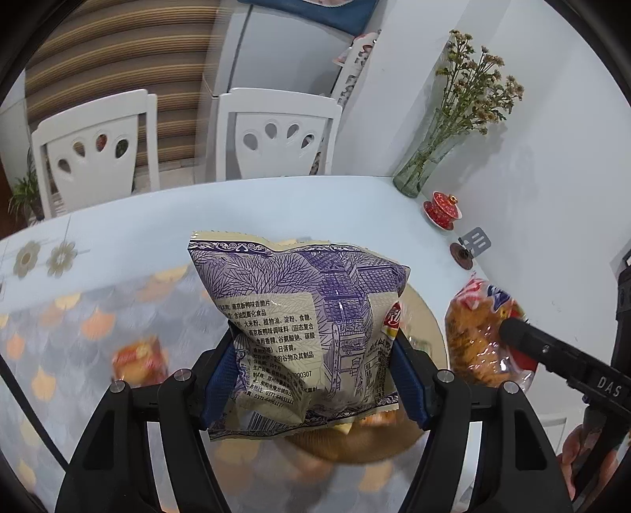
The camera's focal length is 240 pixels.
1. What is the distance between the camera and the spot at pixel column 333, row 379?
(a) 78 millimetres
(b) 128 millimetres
a
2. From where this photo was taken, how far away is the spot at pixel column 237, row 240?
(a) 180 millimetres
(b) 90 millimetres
b
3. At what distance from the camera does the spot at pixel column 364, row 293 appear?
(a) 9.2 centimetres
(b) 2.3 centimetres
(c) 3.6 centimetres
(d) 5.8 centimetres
a
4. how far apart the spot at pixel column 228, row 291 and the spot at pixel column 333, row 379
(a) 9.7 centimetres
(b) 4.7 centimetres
b
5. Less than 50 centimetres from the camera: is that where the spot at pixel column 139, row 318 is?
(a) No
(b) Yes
b
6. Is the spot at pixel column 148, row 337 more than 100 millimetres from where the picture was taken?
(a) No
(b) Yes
b
